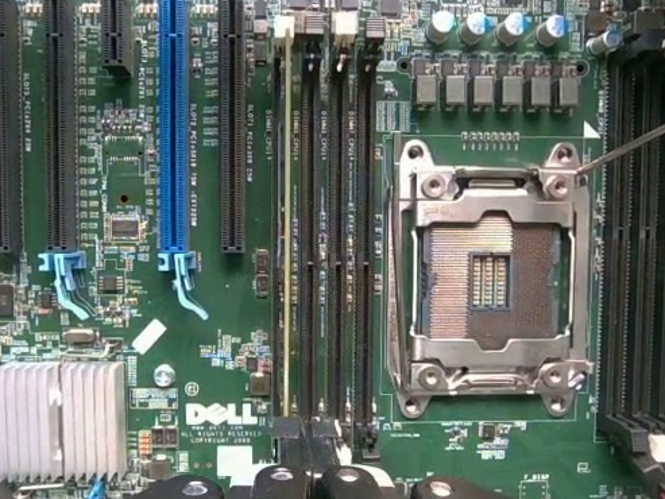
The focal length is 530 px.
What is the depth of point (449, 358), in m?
0.196
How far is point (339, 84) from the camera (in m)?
0.193
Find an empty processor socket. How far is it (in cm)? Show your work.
Location: (491, 274)
Endpoints: (487, 169), (489, 396)
Size in pixels = sqrt((489 - 487)^2 + (396 - 169)^2) = 227 px
True size: about 8.4 cm
Distance from the camera = focal length * true size / size in pixels = 530 * 8.4 / 227 = 19.6 cm
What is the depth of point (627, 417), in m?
0.200
